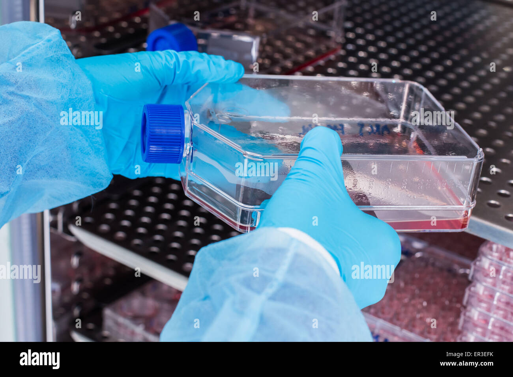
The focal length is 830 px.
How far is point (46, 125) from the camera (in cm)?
58.8
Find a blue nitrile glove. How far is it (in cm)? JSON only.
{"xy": [334, 216], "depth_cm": 53.5}
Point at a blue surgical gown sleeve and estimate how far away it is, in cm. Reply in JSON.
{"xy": [266, 293], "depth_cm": 46.8}
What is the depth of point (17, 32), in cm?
59.2
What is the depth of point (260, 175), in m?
0.552
